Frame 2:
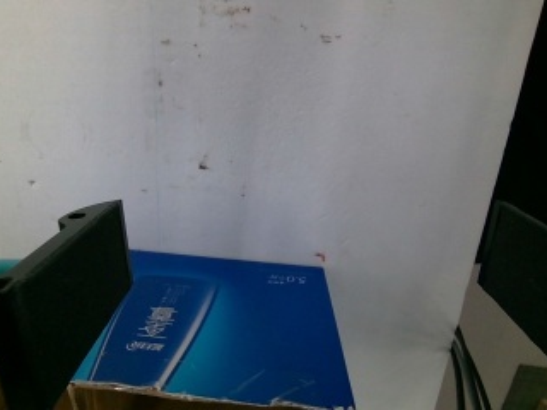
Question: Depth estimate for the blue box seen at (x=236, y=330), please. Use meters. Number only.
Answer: 0.248

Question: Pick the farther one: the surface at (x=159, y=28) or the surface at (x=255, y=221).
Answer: surface at (x=255, y=221)

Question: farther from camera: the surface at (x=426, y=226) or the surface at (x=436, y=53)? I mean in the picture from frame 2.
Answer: surface at (x=426, y=226)

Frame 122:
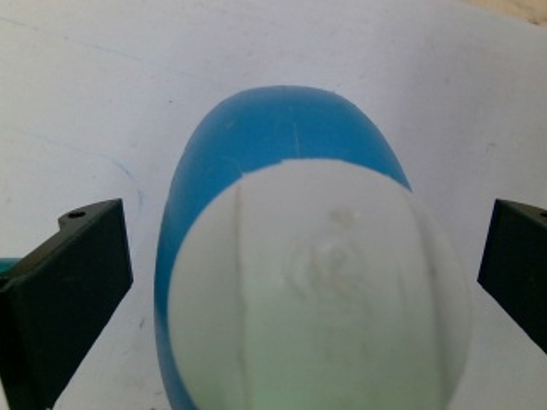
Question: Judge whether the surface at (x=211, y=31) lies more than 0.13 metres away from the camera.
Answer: yes

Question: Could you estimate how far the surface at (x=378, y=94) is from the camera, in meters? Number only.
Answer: 0.249

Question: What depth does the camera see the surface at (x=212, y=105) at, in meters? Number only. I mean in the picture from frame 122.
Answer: 0.244

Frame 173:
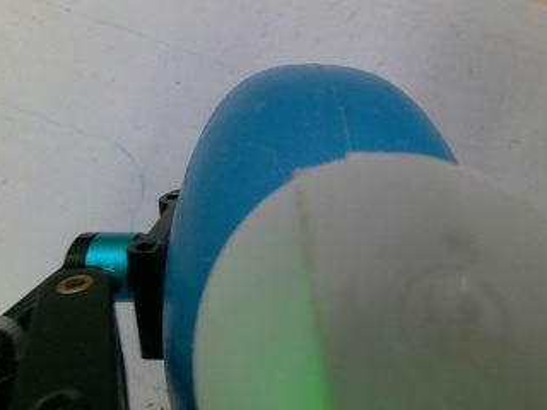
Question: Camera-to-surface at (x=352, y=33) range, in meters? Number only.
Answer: 0.240

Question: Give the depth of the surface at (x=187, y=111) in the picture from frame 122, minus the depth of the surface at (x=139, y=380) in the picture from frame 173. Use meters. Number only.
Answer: 0.042

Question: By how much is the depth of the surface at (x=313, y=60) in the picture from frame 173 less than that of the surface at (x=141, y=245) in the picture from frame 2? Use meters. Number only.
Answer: 0.108

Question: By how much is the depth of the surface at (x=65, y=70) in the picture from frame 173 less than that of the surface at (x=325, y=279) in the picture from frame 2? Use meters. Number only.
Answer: 0.101

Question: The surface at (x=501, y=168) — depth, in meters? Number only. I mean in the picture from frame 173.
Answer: 0.228

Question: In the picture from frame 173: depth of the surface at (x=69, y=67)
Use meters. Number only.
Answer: 0.227

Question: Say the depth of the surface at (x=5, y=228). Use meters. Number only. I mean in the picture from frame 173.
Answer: 0.211

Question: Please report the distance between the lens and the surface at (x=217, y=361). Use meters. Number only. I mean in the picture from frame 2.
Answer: 0.219

